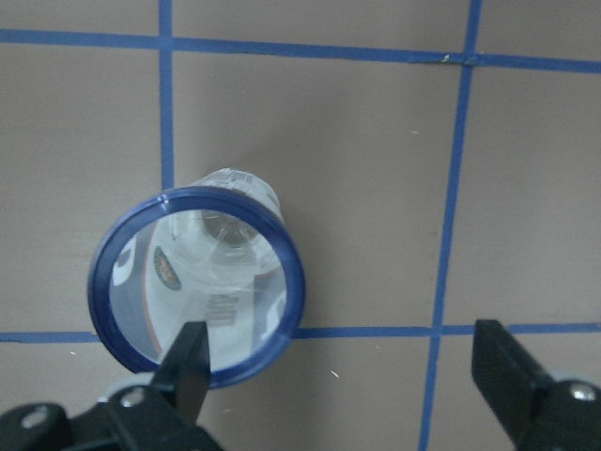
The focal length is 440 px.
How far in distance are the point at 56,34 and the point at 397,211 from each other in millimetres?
305

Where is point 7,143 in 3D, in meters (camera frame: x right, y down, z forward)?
(-0.235, -0.063, 0.343)

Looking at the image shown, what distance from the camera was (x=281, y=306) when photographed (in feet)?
0.561

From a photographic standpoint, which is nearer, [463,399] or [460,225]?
[460,225]

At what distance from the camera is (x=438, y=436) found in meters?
0.425

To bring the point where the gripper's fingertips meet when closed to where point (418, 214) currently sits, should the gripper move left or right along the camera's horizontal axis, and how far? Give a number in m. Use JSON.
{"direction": "right", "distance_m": 0.085}

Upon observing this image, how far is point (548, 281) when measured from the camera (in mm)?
408

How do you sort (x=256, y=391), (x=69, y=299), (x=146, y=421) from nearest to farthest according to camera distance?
1. (x=146, y=421)
2. (x=69, y=299)
3. (x=256, y=391)

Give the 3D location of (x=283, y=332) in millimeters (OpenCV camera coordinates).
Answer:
(-10, 42, 169)

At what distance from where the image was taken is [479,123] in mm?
376

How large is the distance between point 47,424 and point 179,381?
1.22 inches

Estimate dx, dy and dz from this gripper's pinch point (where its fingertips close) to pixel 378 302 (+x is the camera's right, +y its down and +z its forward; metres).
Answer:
(0.052, 0.032, 0.236)

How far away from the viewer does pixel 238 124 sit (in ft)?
1.171

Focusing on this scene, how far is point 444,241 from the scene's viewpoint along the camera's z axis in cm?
39.1

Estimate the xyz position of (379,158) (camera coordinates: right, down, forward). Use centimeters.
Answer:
(6.1, -5.6, 37.3)

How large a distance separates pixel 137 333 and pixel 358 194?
245 millimetres

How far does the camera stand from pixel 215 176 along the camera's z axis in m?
0.353

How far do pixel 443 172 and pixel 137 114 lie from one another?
25.8cm

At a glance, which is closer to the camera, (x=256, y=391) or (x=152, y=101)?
(x=152, y=101)

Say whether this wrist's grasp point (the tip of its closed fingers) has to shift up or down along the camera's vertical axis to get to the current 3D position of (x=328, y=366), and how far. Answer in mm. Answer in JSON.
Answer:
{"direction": "down", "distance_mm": 92}

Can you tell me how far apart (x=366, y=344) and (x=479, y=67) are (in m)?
0.260

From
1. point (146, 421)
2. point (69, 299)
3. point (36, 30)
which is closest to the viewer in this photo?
point (146, 421)

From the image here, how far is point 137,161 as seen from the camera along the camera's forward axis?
1.163 ft

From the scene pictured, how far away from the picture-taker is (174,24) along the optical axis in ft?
1.113

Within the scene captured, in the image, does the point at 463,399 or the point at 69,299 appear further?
the point at 463,399

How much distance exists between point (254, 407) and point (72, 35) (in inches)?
13.57

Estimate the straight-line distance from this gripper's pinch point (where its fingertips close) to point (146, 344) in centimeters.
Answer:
7.3
